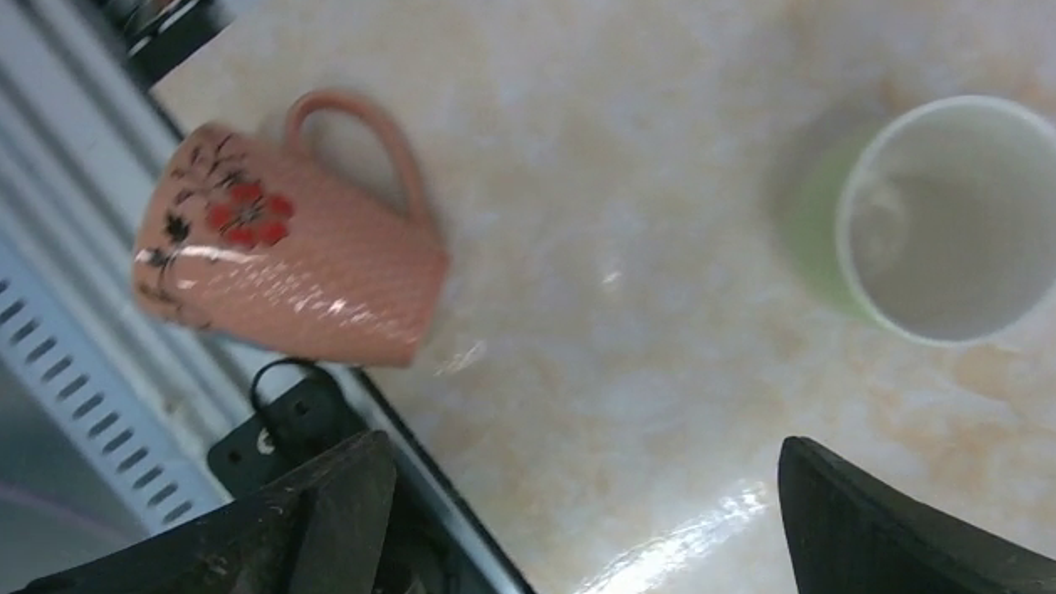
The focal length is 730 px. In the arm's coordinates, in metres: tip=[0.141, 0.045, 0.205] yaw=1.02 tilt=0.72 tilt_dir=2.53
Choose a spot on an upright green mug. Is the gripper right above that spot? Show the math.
Upright green mug: pixel (956, 218)
Spot straight below the gripper: (557, 338)
Gap right in the image ~ 0.171 m
Gap up in the image ~ 0.054 m
Image right, in the arm's axes = (cos(yaw), sin(yaw)) = (cos(1.02), sin(1.02)) = (0.523, 0.852)
Image up, in the arm's axes = (-sin(yaw), cos(yaw)) = (-0.852, 0.523)
Move = gap right * image right + gap up * image up = 0.171 * (0.523, 0.852) + 0.054 * (-0.852, 0.523) = (0.043, 0.174) m
Target = tip + move = (0.141, 0.045) + (0.043, 0.174) = (0.184, 0.219) m
Distance to move = sqrt(0.043**2 + 0.174**2) = 0.179 m
Lined up (within 0.02 m)? 0.179 >= 0.02, so no
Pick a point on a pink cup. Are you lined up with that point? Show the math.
Pink cup: pixel (284, 254)
Spot straight below the gripper: (557, 338)
Gap right in the image ~ -0.099 m
Gap up in the image ~ 0.039 m
Image right, in the arm's axes = (cos(yaw), sin(yaw)) = (cos(1.02), sin(1.02)) = (0.523, 0.852)
Image up, in the arm's axes = (-sin(yaw), cos(yaw)) = (-0.852, 0.523)
Move = gap right * image right + gap up * image up = -0.099 * (0.523, 0.852) + 0.039 * (-0.852, 0.523) = (-0.085, -0.064) m
Target = tip + move = (0.141, 0.045) + (-0.085, -0.064) = (0.056, -0.019) m
Distance to move = sqrt((-0.085)**2 + (-0.064)**2) = 0.106 m
Lined up (within 0.02 m)? 0.106 >= 0.02, so no
